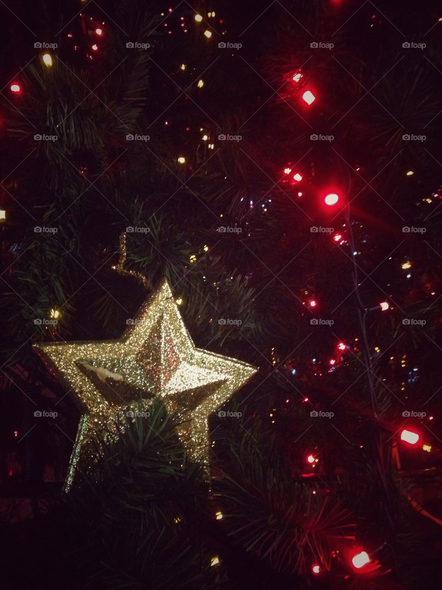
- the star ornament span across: 118 mm.
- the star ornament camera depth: 322 mm.
